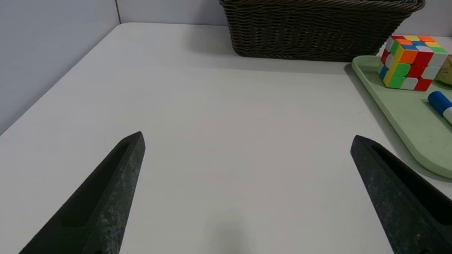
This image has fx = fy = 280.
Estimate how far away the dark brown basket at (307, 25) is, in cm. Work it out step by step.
Real size ≈ 24.5 cm
Opposite edges: (229, 26), (397, 26)
Size in the image = 397 − 229 = 168 px
Depth = focal length × real size ÷ size in the image = 280 × 24.5 ÷ 168 = 40.8 cm
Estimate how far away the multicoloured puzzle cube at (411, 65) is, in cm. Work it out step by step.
Real size ≈ 7.2 cm
Opposite edges: (409, 89), (415, 36)
Size in the image = √((415 − 409)² + (89 − 36)²) = 53 px
Depth = focal length × real size ÷ size in the image = 280 × 7.2 ÷ 53 = 38.0 cm
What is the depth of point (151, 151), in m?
0.28
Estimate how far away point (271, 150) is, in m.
0.28
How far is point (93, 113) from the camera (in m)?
0.33
